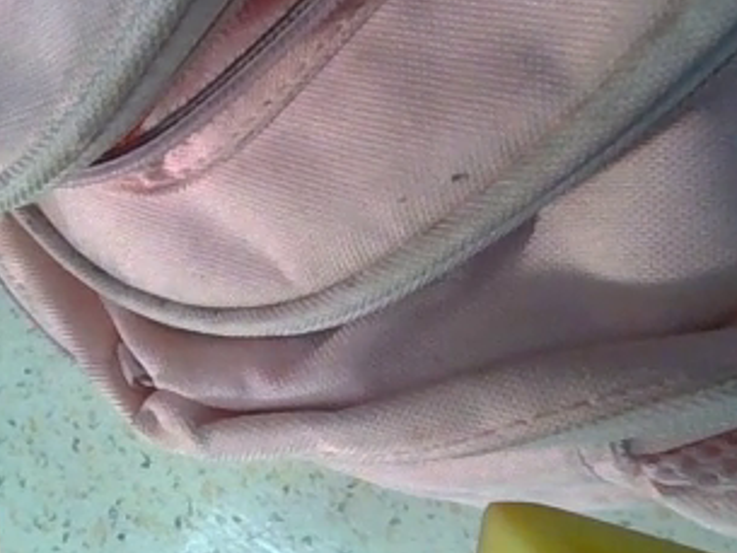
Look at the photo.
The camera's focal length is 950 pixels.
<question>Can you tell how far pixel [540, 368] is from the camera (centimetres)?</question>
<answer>about 12.5 centimetres</answer>
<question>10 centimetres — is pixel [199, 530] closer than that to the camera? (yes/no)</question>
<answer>no</answer>
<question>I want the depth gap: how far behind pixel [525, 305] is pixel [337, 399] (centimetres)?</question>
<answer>about 2.2 centimetres</answer>
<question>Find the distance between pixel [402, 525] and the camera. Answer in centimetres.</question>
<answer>about 21.4 centimetres</answer>
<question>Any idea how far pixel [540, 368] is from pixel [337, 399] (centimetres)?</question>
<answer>about 3.5 centimetres</answer>
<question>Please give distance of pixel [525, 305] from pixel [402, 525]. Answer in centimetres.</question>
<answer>about 10.3 centimetres</answer>
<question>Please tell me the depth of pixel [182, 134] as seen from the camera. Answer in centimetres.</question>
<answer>about 12.5 centimetres</answer>
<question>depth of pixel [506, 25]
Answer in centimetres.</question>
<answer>about 10.8 centimetres</answer>
